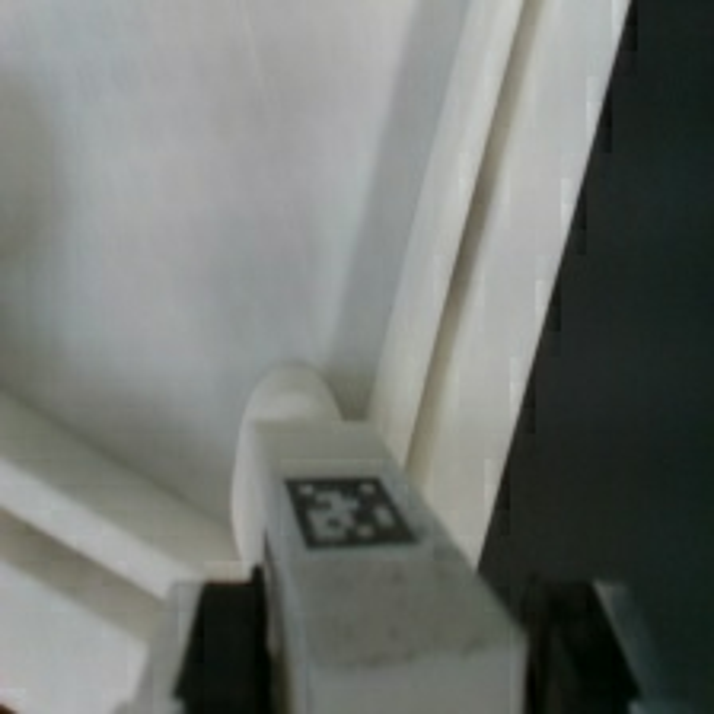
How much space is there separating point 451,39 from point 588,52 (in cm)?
4.0

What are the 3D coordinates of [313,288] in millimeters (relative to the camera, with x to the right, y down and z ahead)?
(-15, -11, 155)

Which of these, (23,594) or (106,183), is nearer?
(23,594)

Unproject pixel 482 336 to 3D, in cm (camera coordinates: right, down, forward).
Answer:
(3.3, -0.2, 13.8)

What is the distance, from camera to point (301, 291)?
0.506 feet

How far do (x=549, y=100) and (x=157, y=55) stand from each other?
10.8cm

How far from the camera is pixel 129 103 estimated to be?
0.464 ft

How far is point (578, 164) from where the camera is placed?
0.138m

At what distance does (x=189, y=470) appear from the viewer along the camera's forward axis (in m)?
0.153

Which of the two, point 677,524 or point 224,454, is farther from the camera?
point 677,524

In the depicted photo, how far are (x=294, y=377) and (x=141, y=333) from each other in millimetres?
45

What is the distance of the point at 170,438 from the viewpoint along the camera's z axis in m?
0.151

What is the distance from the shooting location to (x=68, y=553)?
0.127 metres

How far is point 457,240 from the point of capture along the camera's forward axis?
135 millimetres

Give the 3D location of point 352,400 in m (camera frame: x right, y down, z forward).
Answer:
(-0.003, 0.009, 0.160)

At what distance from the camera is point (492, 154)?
13.5 centimetres

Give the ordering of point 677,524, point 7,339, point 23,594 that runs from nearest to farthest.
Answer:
point 23,594 → point 7,339 → point 677,524

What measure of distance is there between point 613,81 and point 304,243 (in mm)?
107

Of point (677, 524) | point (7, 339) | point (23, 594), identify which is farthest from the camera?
point (677, 524)

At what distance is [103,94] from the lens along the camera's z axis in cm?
14.0

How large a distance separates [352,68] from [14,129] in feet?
0.308

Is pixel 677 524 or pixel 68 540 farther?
pixel 677 524

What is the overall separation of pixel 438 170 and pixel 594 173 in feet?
0.195
